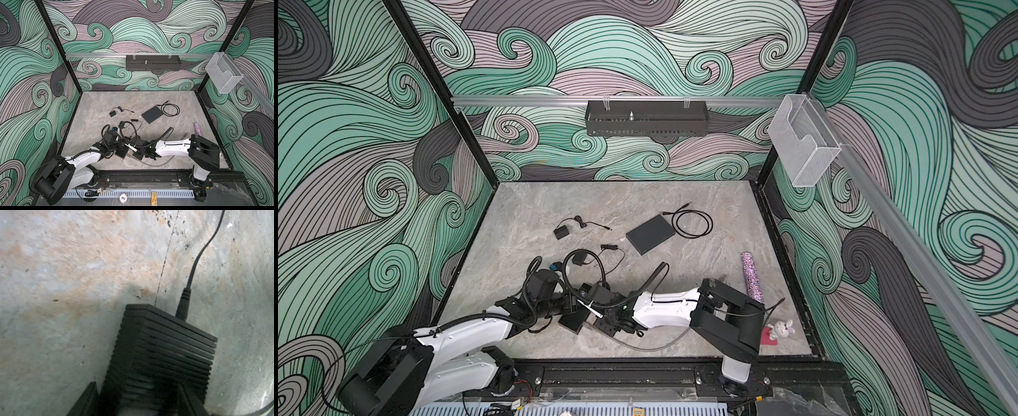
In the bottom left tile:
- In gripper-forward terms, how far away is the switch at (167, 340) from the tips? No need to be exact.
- 0.01 metres in the pointing direction.
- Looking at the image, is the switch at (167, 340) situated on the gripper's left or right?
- Easy: right.
